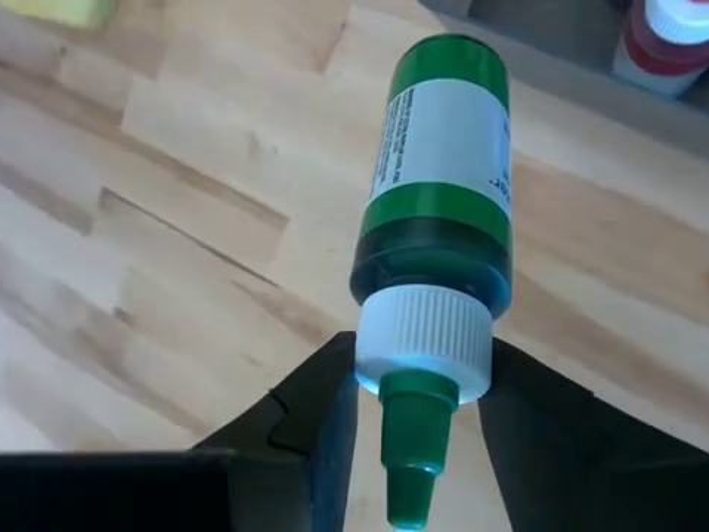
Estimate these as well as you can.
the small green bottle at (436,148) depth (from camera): 10.0 cm
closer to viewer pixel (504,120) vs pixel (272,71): Pixel (504,120)
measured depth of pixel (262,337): 31.9 cm
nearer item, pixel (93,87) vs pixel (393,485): Pixel (393,485)
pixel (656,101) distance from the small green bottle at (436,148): 18.8 cm
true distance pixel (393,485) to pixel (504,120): 8.3 cm
